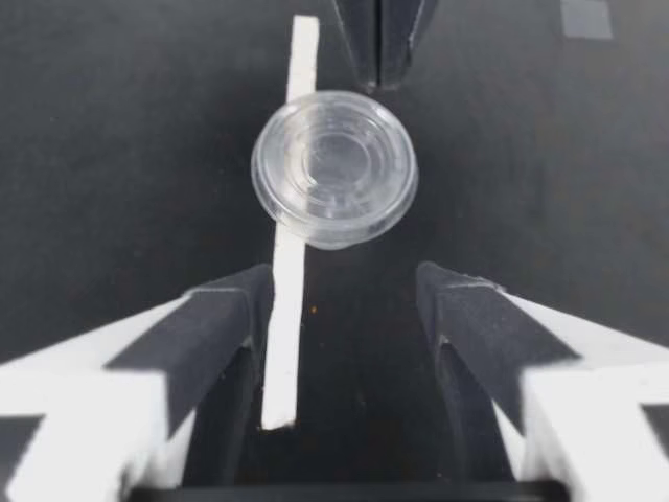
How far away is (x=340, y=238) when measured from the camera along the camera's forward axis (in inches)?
7.03

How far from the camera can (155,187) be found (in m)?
0.211

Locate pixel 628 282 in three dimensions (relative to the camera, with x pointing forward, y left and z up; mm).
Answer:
(211, -87, -11)

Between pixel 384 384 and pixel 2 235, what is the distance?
4.82 inches

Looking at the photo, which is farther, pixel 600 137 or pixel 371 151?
pixel 600 137

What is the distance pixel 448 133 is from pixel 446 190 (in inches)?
0.88

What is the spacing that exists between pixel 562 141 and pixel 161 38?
144mm

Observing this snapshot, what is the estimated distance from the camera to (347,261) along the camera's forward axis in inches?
8.11

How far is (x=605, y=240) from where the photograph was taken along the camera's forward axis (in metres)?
0.217

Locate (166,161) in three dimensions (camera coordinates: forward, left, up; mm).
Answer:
(214, 61, 28)

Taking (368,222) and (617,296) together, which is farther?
(617,296)

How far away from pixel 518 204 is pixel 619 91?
6.3 cm

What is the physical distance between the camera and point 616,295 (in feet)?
0.687

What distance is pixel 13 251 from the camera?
199 mm

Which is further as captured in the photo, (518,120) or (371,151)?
(518,120)

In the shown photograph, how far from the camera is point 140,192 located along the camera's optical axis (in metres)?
0.209

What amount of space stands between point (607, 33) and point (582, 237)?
0.087 m

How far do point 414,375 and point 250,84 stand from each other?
4.45 inches

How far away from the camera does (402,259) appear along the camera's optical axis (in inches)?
8.19

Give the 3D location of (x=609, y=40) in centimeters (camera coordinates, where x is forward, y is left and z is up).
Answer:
(25.0, -9.5, 7.8)

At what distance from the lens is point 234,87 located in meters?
0.228
